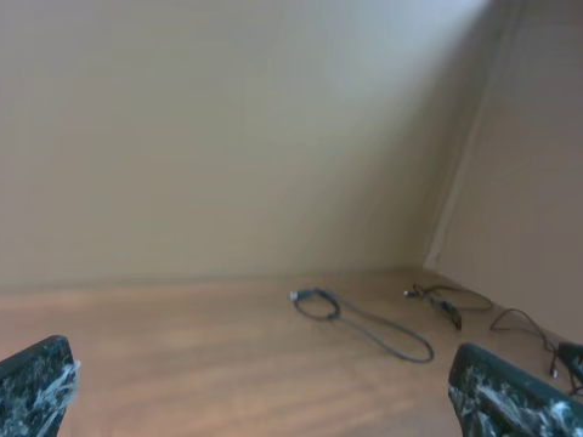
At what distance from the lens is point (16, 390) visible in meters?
0.070

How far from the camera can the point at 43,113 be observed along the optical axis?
51.5 cm

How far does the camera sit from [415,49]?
855 mm

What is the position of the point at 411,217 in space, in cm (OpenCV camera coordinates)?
(31.1, -0.1, 105.1)

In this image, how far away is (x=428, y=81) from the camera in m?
0.911

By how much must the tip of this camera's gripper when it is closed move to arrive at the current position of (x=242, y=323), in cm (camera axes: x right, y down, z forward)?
(-7.4, 13.6, 53.9)

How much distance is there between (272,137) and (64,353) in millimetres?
670

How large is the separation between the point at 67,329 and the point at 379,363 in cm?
45.8

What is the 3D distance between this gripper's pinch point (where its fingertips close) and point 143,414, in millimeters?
393

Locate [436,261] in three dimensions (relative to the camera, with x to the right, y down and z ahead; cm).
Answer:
(40.8, 12.2, 113.9)

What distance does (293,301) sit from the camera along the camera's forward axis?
2.475ft

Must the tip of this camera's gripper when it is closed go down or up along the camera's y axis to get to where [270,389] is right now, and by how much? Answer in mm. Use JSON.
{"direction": "down", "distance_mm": 184}

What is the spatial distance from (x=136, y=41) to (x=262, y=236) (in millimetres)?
415

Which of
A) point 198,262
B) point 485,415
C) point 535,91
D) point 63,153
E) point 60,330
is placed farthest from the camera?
point 535,91

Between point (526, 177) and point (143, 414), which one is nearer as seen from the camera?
point (143, 414)

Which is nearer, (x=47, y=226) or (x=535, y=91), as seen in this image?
(x=47, y=226)

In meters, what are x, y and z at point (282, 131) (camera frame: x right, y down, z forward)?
(-0.018, -0.163, 0.741)

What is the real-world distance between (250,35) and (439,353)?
0.624 metres

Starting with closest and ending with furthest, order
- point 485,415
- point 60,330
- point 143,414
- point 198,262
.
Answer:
point 485,415 < point 143,414 < point 60,330 < point 198,262

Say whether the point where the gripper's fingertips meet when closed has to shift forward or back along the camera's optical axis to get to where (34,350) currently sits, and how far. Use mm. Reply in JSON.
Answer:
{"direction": "back", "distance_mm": 17}

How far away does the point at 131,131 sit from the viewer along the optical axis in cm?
58.8

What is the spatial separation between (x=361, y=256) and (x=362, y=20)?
53.1cm

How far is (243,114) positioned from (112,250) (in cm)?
32.0

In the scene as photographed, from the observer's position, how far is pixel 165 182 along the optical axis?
0.647m

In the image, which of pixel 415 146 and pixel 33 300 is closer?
pixel 33 300

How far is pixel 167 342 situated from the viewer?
1.768 ft

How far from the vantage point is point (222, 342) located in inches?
22.45
